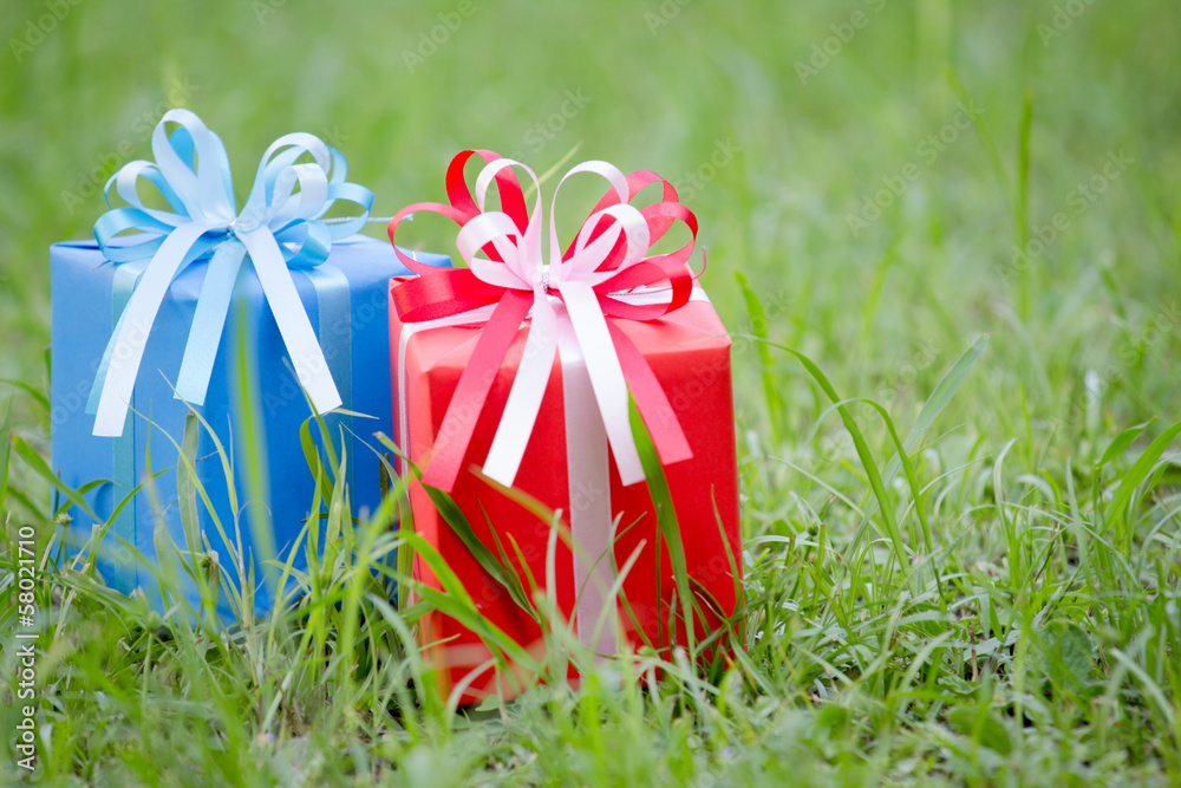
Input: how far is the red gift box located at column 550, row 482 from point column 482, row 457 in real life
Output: 0.022 meters
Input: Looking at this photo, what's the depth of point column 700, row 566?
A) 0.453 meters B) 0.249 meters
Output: A) 0.453 meters
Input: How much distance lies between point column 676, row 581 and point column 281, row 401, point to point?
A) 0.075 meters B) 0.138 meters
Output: B) 0.138 meters
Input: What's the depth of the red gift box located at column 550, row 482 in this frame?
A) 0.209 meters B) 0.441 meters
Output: B) 0.441 meters
